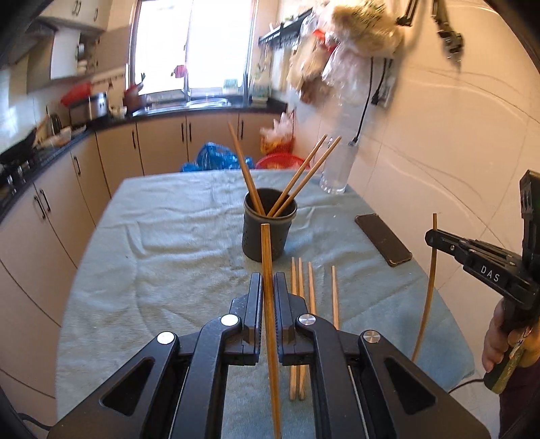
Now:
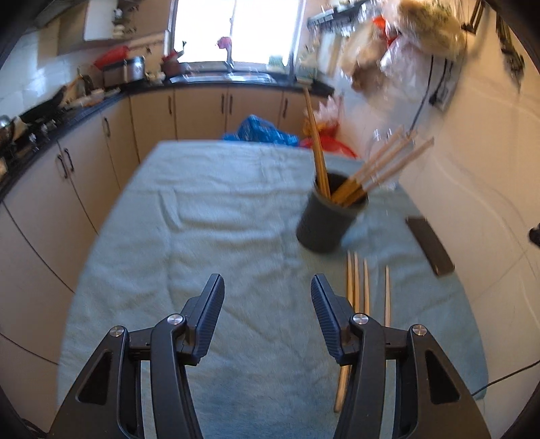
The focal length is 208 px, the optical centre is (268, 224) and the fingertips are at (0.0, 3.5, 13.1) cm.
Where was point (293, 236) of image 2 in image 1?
[240, 250]
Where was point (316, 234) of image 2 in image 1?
[256, 246]
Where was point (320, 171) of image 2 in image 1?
[249, 191]
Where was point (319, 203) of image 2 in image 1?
[252, 218]
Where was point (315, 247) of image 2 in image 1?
[256, 257]
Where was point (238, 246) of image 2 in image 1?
[192, 264]
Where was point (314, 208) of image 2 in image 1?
[247, 223]
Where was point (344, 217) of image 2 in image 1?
[277, 227]
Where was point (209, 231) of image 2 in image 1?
[168, 254]
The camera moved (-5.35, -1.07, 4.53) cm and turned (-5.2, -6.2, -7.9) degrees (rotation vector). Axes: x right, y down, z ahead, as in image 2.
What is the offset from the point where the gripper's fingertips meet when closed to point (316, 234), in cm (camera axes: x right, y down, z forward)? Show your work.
In image 1: (256, 246)
Lens distortion: small
Without the rotation = (256, 246) rotated by (5.2, 6.2, 7.9) degrees = (277, 227)
Disparity in x = 277 − 316 = -39 px
Pixels from centre = 277 − 268 = 9 px
Depth = (focal length × move right − pixels from centre × move ahead) / disparity = (208 × (-5.35) − 9 × 4.53) / (-39) = (-1112.8 − 40.77) / (-39) = -1153.57 / (-39) = 29.6 cm
Right of the camera ≈ 7.0 cm
Down from the camera ≈ 1.3 cm
Offset = (right, down, depth) − fingertips = (7.0, 1.3, 29.6) − (0.0, 3.5, 13.1) = (7.0, -2.2, 16.5) cm
Is that point where the fingertips would close? no
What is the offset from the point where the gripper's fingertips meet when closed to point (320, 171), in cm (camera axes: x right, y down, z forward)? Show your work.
In image 1: (249, 191)
Lens distortion: small
Without the rotation = (249, 191) rotated by (5.2, 6.2, 7.9) degrees = (277, 171)
Disparity in x = 277 − 320 = -43 px
Pixels from centre = 277 − 268 = 9 px
Depth = (focal length × move right − pixels from centre × move ahead) / disparity = (208 × (-5.35) − 9 × 4.53) / (-43) = (-1112.8 − 40.77) / (-43) = -1153.57 / (-43) = 26.8 cm
Right of the camera ≈ 7.0 cm
Down from the camera ≈ -7.2 cm
Offset = (right, down, depth) − fingertips = (7.0, -7.2, 26.8) − (0.0, 3.5, 13.1) = (7.0, -10.7, 13.7) cm
Is that point where the fingertips would close? no
